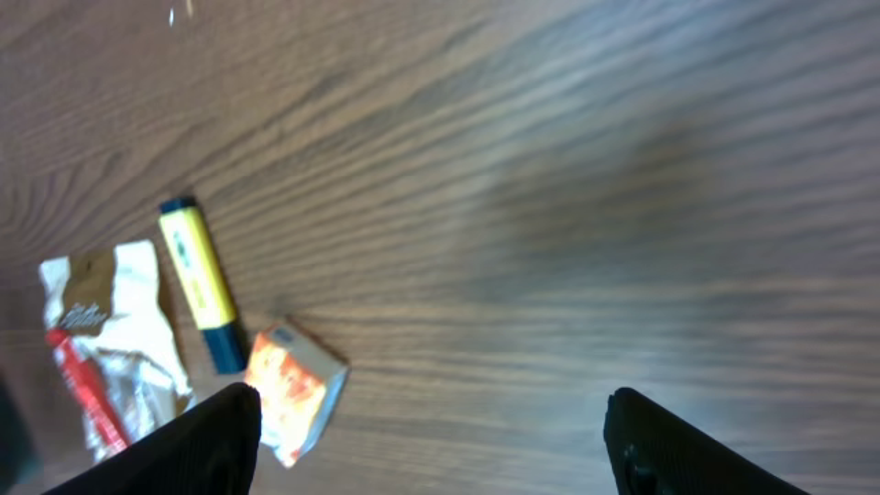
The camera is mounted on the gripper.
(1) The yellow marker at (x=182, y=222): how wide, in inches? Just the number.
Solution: 0.9
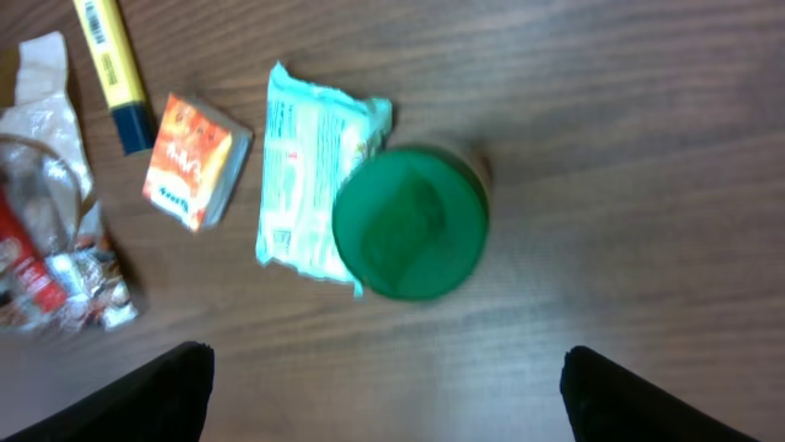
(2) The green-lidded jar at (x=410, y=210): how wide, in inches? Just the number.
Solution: 2.6
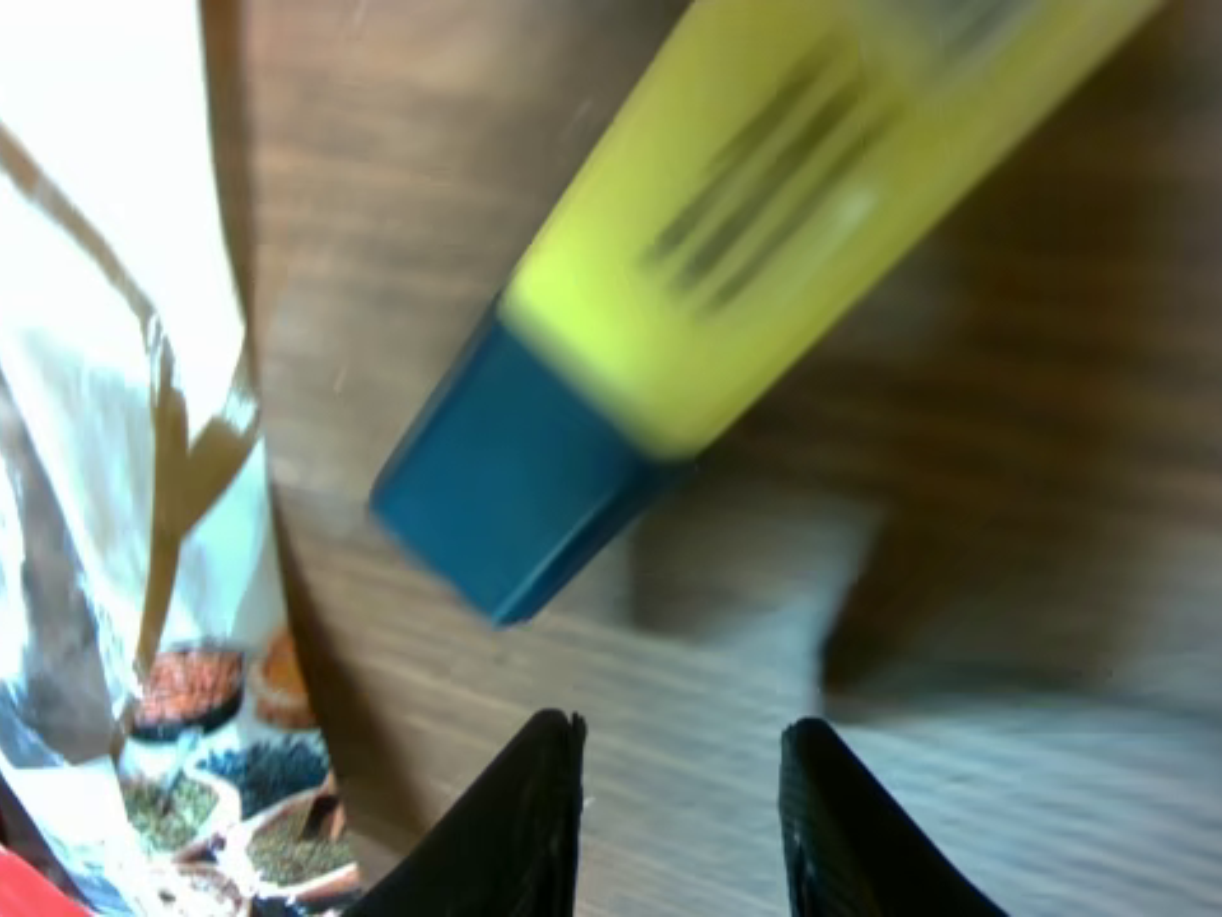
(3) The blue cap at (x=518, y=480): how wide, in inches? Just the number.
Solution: 0.9
